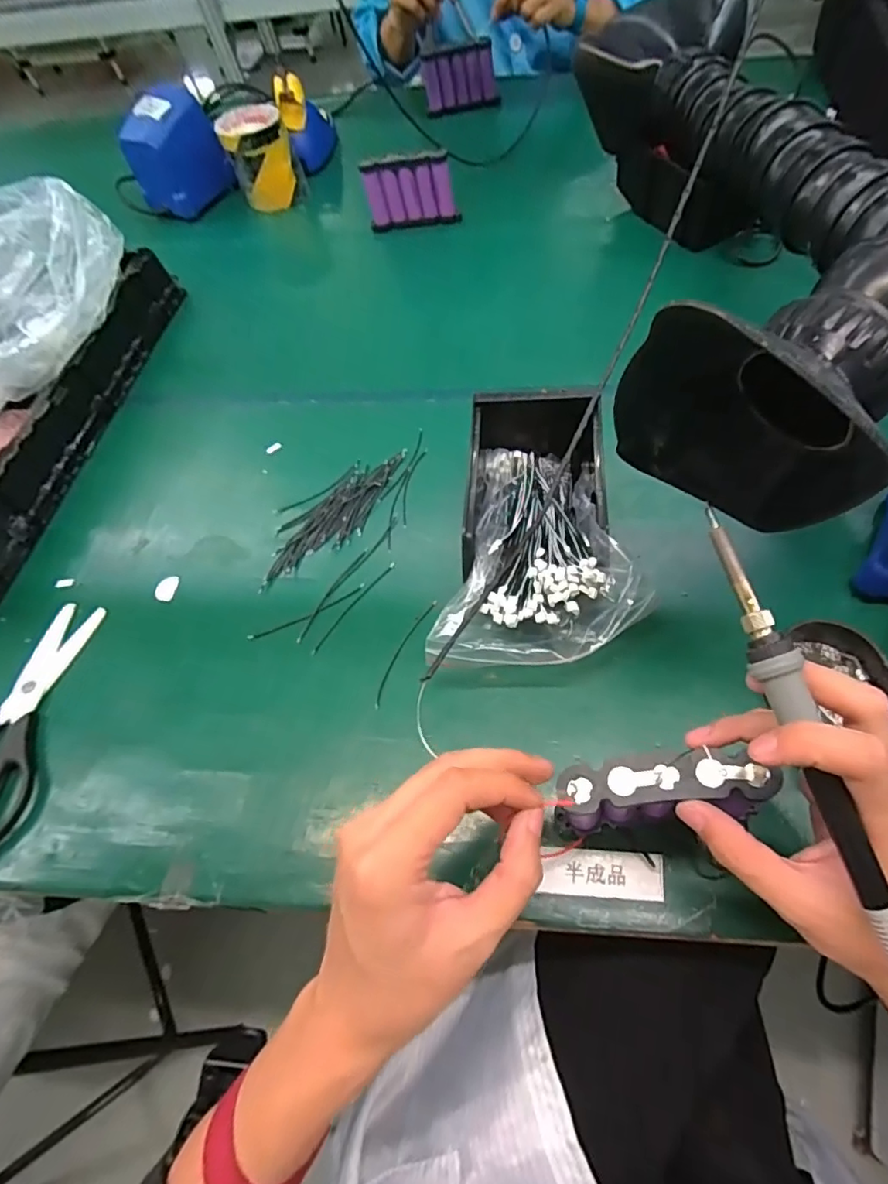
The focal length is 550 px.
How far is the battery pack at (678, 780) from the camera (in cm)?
30.3
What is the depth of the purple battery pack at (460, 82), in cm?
89.4
